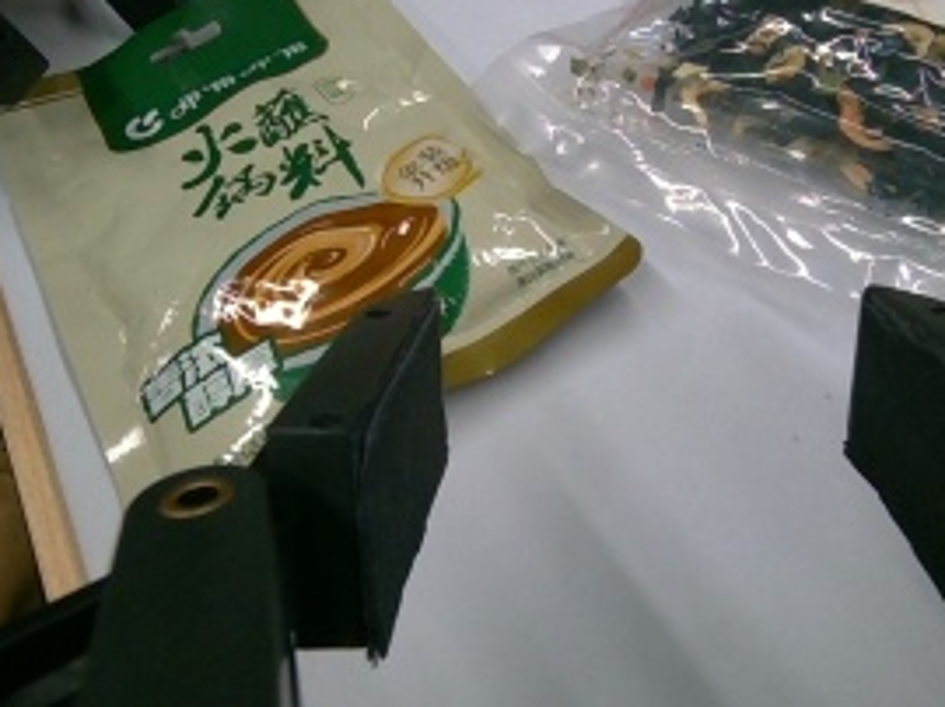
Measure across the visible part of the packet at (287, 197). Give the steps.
True size ≈ 13.1 cm
Edge pixels: (42, 290), (491, 121)
Size in pixels = √((491 − 42)² + (290 − 121)²) = 480 px
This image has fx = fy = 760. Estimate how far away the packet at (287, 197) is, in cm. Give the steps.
Distance = focal length × true size / size in pixels = 760 × 13.1 / 480 = 20.7 cm
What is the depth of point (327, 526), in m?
0.069
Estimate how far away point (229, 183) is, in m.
0.211
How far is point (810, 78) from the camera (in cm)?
20.4
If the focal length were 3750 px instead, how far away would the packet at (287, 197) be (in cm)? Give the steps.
Distance = focal length × true size / size in pixels = 3750 × 13.1 / 480 = 102.3 cm
